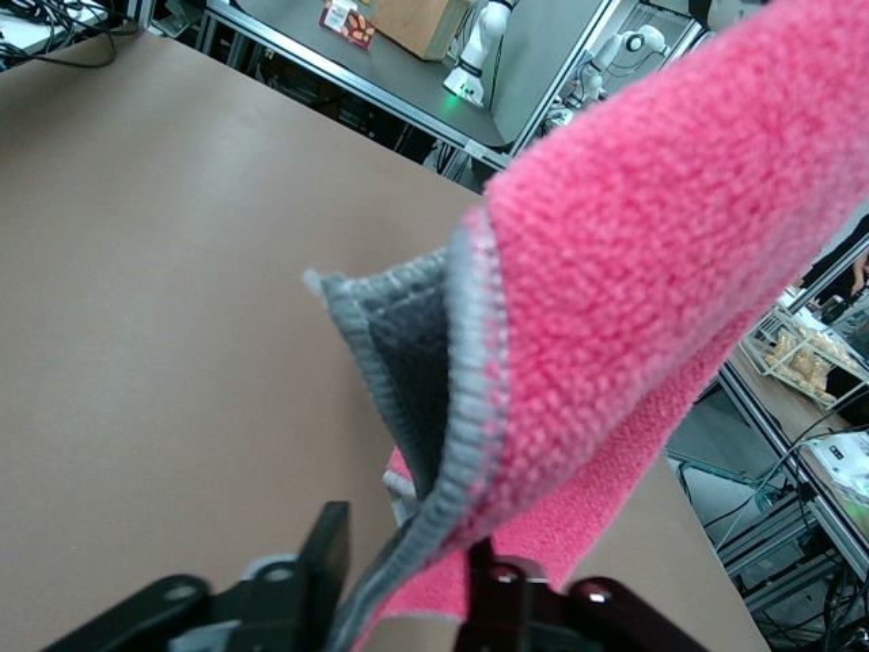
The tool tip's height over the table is 31.4 centimetres.
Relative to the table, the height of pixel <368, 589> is 33.5 centimetres.
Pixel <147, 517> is 0.0 centimetres above the table.
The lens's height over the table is 44.8 centimetres.
